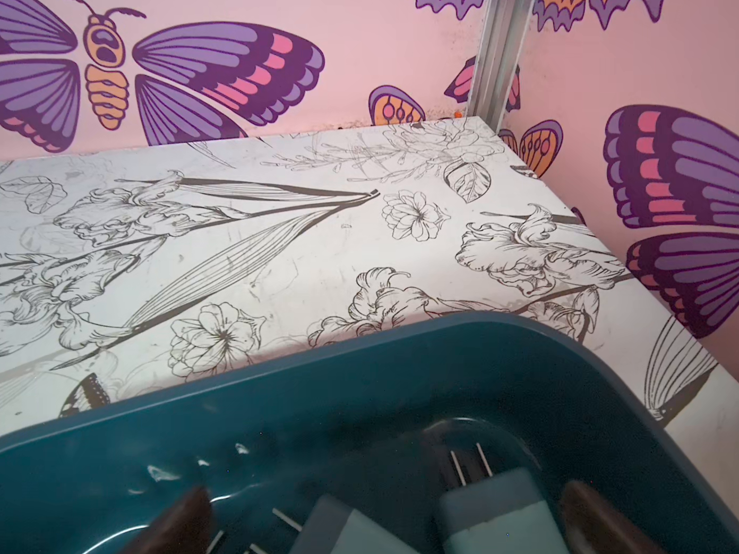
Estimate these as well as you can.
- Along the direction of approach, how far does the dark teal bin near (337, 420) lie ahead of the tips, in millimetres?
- About 61 mm.
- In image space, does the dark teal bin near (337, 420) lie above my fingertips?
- Yes.
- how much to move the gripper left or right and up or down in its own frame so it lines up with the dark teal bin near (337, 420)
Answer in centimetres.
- 2.4 cm to the left, 2.9 cm down.
